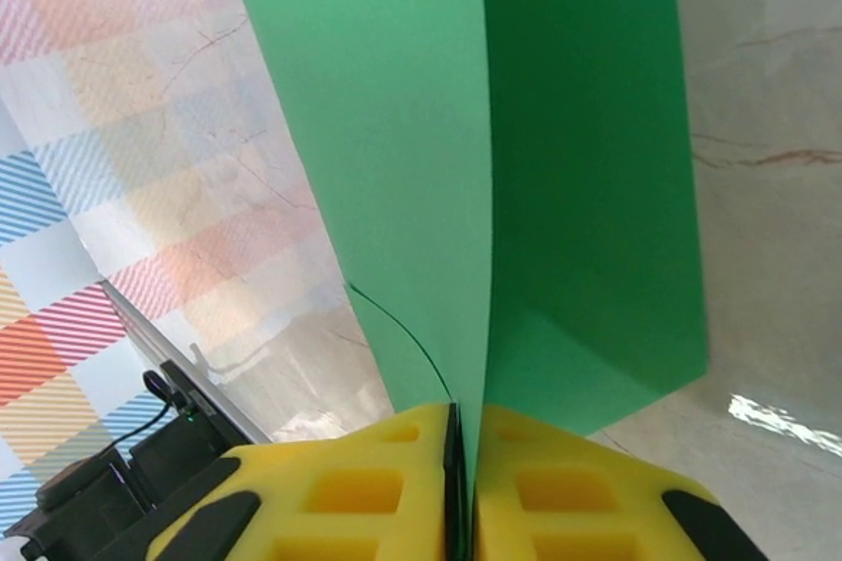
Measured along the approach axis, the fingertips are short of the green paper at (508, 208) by 1 cm.
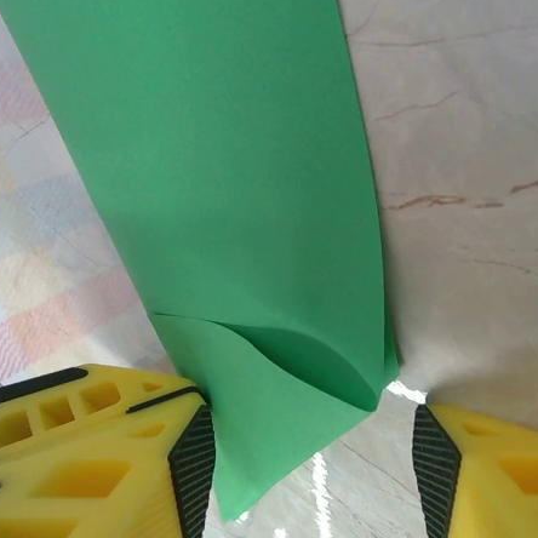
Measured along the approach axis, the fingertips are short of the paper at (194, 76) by 3 cm.
